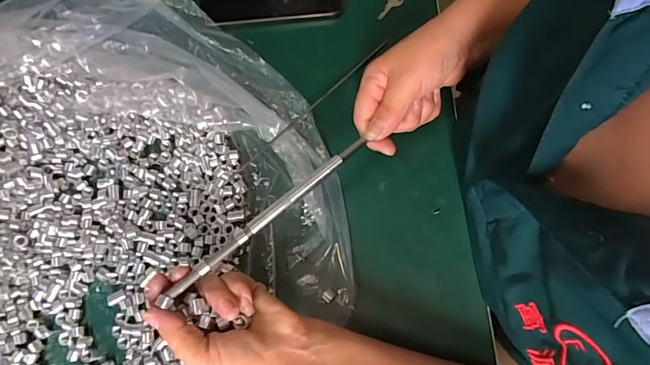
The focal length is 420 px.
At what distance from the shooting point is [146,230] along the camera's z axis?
40.9cm

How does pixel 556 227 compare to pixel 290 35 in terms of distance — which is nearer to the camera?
pixel 556 227

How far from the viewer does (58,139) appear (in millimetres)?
425

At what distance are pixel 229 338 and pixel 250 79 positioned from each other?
263 millimetres

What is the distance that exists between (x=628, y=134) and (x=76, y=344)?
1.484ft

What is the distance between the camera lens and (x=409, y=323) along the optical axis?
0.376m

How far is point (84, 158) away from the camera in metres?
0.432

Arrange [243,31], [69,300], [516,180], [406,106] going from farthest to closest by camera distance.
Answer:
[243,31]
[69,300]
[406,106]
[516,180]

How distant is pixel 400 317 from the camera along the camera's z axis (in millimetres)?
378

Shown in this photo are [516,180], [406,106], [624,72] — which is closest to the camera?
[624,72]

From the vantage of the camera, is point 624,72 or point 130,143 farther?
point 130,143

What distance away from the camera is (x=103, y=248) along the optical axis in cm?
40.9

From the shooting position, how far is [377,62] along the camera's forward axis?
1.200 feet

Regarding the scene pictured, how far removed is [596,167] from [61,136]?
0.463 meters

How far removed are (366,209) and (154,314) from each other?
0.207m

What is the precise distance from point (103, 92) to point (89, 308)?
0.214m

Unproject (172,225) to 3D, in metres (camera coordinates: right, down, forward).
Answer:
(-0.151, 0.043, 0.410)

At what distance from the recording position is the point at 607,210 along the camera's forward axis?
0.638ft

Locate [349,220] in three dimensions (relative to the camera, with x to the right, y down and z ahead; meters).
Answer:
(0.024, 0.037, 0.404)

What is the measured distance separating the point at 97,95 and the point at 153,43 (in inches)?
3.05

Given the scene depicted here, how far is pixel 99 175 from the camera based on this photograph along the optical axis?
0.431 m

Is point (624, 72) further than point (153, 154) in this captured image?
No

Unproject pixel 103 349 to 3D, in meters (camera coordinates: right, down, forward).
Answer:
(-0.210, 0.158, 0.393)
